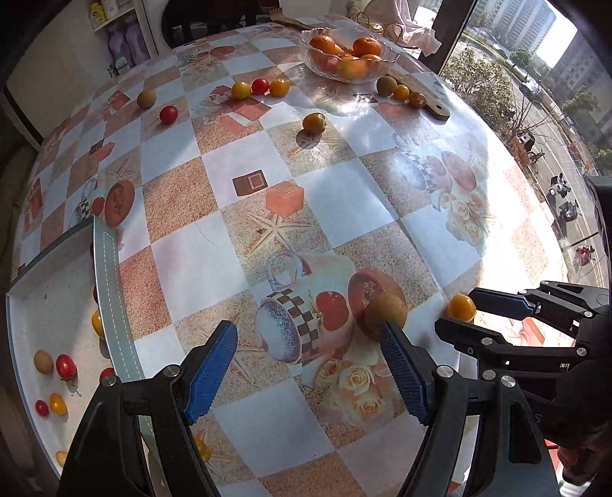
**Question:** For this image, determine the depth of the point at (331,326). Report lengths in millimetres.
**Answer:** 152 mm

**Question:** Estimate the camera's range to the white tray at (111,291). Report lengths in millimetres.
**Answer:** 128 mm

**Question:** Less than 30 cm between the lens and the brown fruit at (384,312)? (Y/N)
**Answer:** Y

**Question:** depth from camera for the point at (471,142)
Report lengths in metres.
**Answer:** 0.218 m

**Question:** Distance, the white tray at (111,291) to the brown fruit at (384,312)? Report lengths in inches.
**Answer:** 7.5 in

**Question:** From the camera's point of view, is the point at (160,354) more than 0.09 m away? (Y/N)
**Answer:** Y

